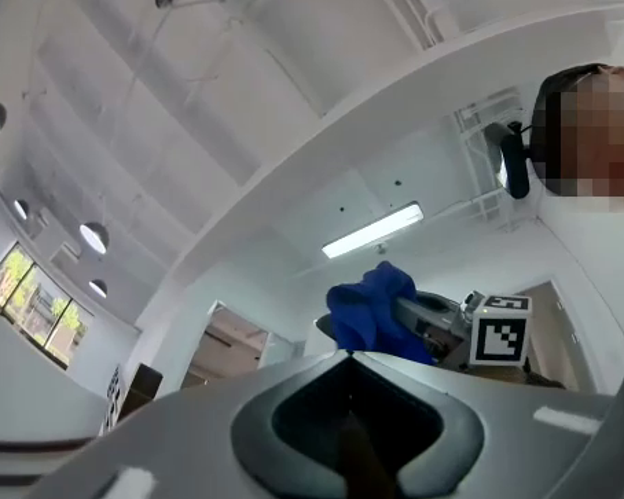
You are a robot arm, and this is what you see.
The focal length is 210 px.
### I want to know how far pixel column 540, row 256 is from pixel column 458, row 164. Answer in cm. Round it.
~143 centimeters.

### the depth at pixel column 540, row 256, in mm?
~1432 millimeters.

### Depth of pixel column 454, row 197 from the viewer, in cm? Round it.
~224 centimeters.

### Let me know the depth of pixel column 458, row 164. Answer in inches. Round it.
~77 inches.

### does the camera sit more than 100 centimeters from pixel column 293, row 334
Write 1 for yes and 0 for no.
1

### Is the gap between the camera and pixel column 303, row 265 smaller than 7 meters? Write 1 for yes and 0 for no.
1

